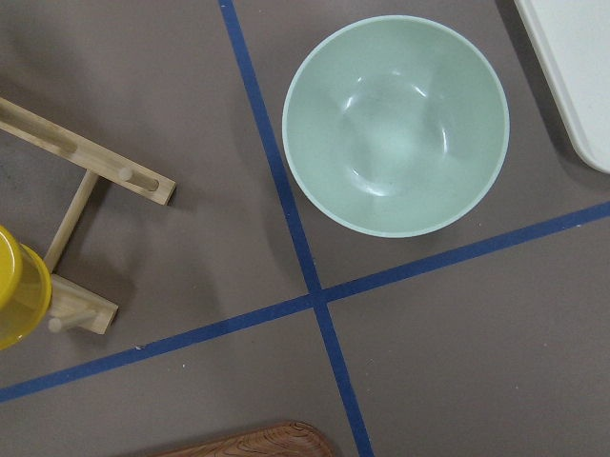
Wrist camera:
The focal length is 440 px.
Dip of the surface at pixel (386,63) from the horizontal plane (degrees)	60°
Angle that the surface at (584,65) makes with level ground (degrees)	2°
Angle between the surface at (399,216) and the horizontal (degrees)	62°
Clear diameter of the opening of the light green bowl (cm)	12.5 cm
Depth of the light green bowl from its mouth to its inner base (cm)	4.7 cm
